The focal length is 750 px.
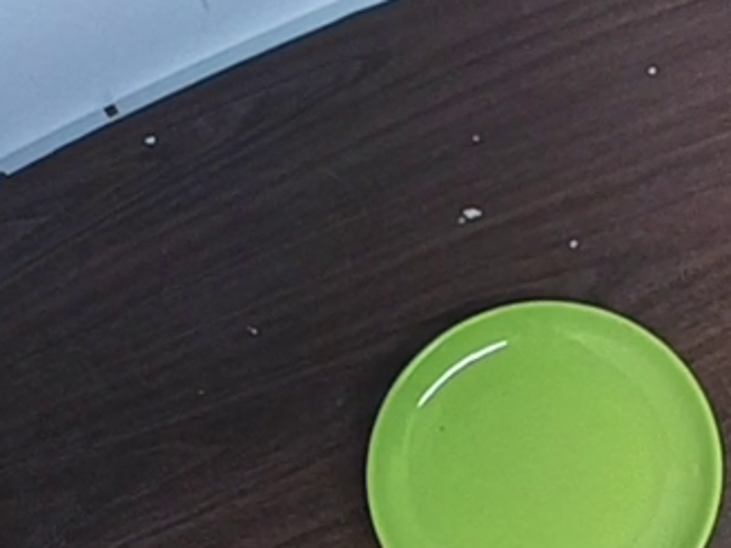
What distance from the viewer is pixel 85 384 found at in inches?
15.54

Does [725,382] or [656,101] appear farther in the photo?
[656,101]

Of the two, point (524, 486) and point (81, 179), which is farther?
point (81, 179)

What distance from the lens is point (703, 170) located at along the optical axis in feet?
1.189

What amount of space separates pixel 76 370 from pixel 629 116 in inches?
13.28

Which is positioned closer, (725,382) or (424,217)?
(725,382)

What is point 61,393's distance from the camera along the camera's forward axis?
0.396 m

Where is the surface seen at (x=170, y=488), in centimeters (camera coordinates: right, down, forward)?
(-9.8, 10.7, 35.7)

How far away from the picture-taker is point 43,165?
0.478m

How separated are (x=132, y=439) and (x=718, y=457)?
0.924 feet

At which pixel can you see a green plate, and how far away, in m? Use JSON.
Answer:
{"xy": [544, 468], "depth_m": 0.313}

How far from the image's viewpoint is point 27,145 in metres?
0.506

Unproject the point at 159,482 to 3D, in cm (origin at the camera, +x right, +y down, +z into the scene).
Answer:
(-10.4, 10.5, 35.9)

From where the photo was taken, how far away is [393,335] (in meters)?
0.365

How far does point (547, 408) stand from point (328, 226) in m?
0.154

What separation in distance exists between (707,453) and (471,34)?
0.924 feet

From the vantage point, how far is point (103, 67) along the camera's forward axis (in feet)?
1.578

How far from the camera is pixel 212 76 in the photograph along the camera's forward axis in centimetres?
47.5
